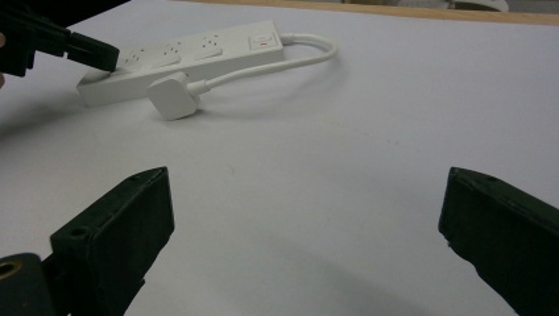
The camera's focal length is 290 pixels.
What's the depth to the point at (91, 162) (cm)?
23.3 centimeters
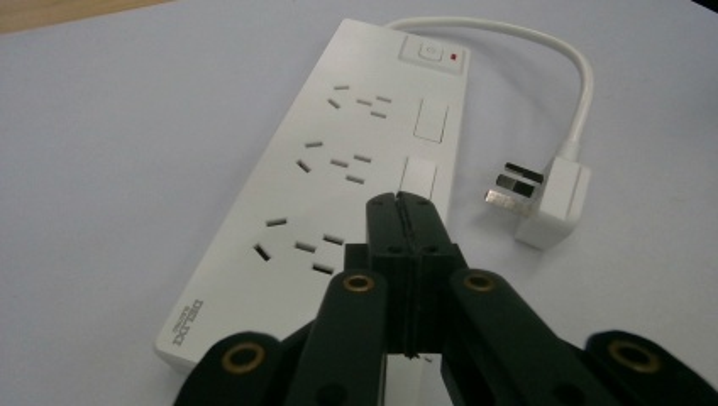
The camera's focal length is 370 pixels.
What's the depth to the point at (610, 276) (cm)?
17.3 centimeters
